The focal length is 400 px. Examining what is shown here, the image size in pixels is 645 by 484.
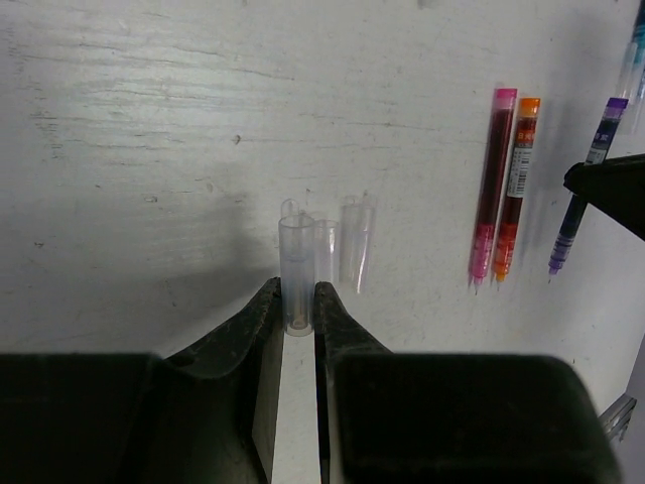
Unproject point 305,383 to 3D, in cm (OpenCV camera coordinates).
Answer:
(-0.4, 6.6, 18.9)

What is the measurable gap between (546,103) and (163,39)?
0.237m

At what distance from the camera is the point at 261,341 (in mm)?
89

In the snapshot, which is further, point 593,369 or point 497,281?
point 593,369

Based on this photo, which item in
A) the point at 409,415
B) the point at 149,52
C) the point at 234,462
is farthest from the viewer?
the point at 149,52

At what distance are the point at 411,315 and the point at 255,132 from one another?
140 mm

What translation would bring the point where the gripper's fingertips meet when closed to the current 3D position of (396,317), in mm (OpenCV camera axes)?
(50, 22, 67)

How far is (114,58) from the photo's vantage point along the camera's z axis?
0.108 meters

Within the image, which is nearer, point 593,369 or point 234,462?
point 234,462

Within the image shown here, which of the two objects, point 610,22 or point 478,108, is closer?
point 478,108

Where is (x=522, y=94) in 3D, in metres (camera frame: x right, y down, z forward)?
(0.122, -0.089, 0.230)

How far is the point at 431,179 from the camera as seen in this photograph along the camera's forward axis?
203mm

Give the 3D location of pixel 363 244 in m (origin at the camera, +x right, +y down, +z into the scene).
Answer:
(0.023, -0.001, 0.185)

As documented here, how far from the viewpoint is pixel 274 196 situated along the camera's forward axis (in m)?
0.150

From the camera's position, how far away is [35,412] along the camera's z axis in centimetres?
3.1

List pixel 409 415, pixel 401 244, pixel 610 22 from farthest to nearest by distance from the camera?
pixel 610 22 > pixel 401 244 > pixel 409 415

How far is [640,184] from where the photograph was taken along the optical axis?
0.221 m

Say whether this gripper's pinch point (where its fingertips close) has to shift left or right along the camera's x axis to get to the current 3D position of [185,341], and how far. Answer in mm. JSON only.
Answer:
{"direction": "left", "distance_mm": 42}

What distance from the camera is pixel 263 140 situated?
141 mm

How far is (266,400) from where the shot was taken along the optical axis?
0.096m

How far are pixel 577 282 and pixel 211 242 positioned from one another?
371 mm

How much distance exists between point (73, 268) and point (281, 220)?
67 mm

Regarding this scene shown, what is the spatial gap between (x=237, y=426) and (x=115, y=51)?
0.103 metres

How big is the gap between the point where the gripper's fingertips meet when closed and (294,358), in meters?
0.046

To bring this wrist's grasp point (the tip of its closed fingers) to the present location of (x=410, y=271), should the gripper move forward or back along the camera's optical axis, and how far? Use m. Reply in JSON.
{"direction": "forward", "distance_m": 0.064}

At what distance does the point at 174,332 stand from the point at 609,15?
336 mm

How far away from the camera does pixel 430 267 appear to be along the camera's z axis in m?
0.223
